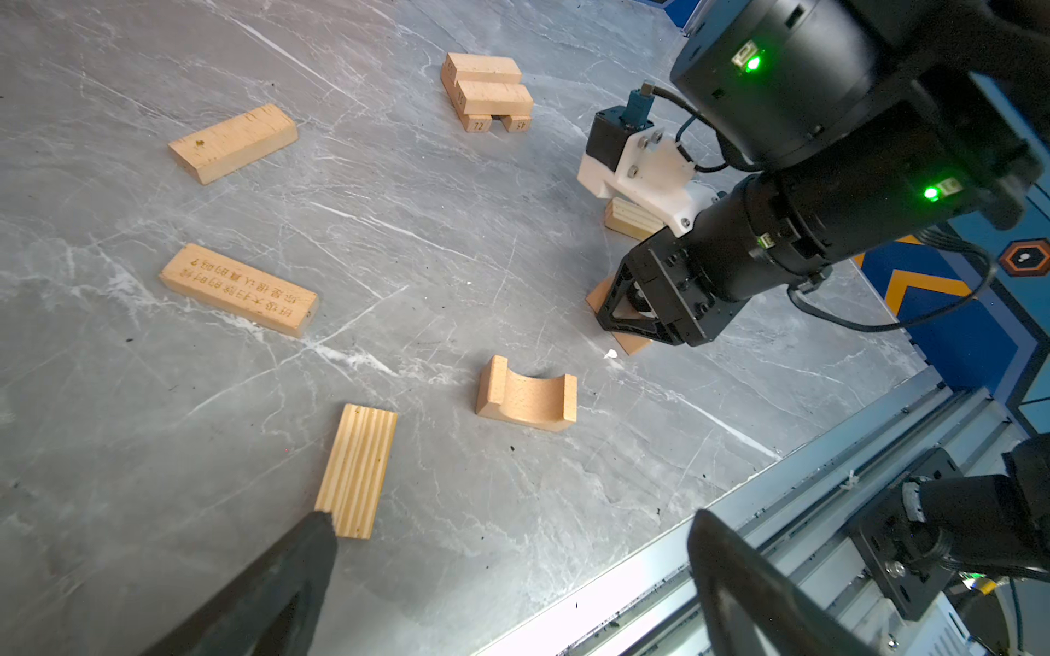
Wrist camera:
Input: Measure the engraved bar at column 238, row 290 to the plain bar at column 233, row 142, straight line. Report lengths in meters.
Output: 0.110 meters
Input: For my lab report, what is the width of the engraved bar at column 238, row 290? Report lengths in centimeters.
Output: 2.7 centimeters
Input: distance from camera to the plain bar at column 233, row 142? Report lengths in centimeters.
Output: 25.0 centimeters
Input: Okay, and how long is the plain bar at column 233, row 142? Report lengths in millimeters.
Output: 76 millimeters
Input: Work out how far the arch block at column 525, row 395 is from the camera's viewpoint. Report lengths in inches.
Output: 9.9 inches
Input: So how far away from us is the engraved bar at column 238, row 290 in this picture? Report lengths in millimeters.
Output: 211 millimeters
